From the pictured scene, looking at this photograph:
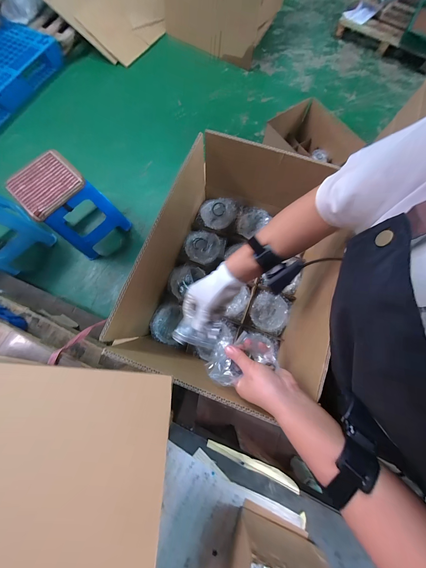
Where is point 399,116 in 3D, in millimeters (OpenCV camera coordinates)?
(845, -765, 920)

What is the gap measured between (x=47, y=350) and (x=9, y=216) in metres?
1.128

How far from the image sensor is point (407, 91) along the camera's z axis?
4.955ft

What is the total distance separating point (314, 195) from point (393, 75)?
89.47 inches

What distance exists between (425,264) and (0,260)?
5.532 ft

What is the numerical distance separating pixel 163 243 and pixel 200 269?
0.172 m

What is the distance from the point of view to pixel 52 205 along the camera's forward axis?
90.3cm

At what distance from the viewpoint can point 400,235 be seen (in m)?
0.177

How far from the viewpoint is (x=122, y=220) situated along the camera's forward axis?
1286 millimetres

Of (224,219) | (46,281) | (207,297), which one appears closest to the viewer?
(207,297)

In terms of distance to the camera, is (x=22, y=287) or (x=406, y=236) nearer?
(x=406, y=236)

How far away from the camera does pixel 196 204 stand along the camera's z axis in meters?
0.626

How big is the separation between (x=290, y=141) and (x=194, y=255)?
1.217m

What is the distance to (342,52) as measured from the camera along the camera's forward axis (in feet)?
5.242

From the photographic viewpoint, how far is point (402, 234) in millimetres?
176

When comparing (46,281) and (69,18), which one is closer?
(46,281)

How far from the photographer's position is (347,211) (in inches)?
11.13

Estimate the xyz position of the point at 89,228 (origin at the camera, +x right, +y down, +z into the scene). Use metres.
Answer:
(-0.814, -0.372, 1.364)

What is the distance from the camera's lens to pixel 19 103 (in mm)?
1495

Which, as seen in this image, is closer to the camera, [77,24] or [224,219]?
[224,219]

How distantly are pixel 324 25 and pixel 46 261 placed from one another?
285.3 cm

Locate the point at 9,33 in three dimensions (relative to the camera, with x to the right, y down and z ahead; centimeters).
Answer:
(-158.3, -195.0, 149.4)

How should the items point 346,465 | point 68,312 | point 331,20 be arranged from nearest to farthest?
1. point 346,465
2. point 68,312
3. point 331,20
